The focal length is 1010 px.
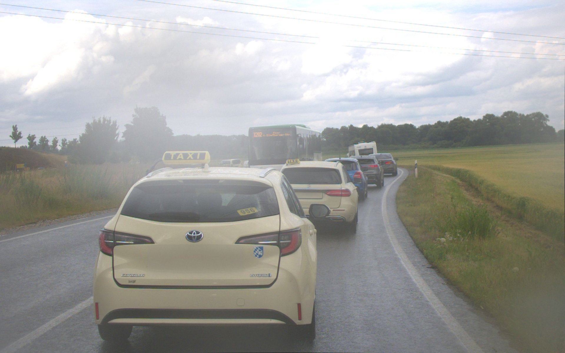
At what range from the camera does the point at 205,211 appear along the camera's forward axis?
25.6ft

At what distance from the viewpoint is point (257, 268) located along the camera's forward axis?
716cm

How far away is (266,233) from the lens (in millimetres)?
7249

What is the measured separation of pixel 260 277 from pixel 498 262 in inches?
305

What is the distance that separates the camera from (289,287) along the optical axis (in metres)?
7.19

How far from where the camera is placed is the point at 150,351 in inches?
300

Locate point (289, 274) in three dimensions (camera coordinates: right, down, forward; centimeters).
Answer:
(6, 72, 721)

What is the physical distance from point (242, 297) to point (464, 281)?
5.53m

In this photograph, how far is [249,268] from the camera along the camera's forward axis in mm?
7162

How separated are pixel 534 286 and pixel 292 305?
3.93 metres

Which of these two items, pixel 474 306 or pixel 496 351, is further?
pixel 474 306

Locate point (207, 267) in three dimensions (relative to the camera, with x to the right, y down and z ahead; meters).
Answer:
(-0.53, 0.68, 7.24)

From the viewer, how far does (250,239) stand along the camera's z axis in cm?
720

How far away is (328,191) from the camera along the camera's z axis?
19.7 meters

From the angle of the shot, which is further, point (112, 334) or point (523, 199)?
point (523, 199)

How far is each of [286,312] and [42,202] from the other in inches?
1158

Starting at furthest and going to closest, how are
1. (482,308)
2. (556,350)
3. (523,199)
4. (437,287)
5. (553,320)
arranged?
1. (523,199)
2. (437,287)
3. (482,308)
4. (553,320)
5. (556,350)

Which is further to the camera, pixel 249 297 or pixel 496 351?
pixel 496 351

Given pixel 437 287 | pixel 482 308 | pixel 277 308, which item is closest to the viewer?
pixel 277 308

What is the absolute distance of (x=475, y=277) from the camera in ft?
39.4

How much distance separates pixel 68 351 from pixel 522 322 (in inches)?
155

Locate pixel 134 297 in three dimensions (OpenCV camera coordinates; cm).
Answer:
(-104, 88, 717)

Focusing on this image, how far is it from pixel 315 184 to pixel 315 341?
1202 centimetres
